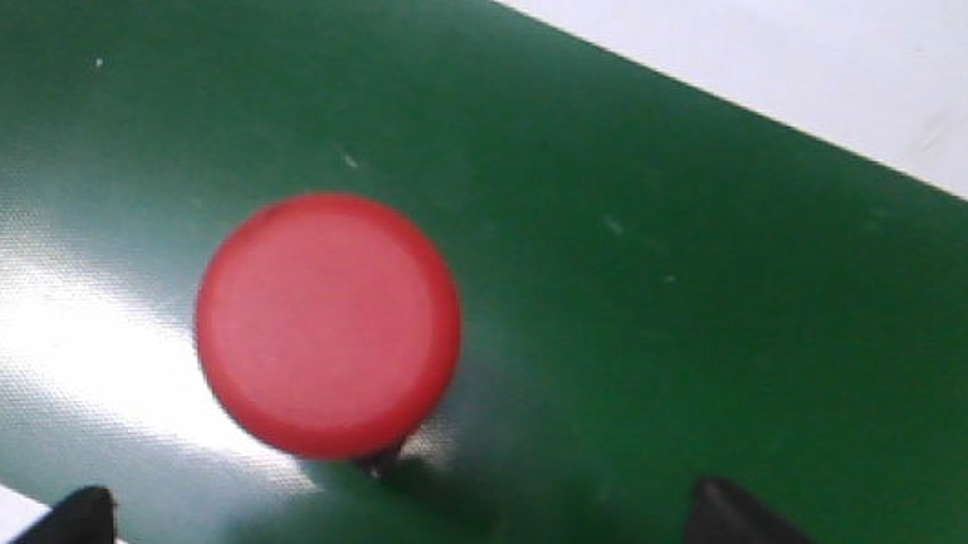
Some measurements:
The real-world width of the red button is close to 3.0 cm.
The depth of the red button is 10.2 cm.
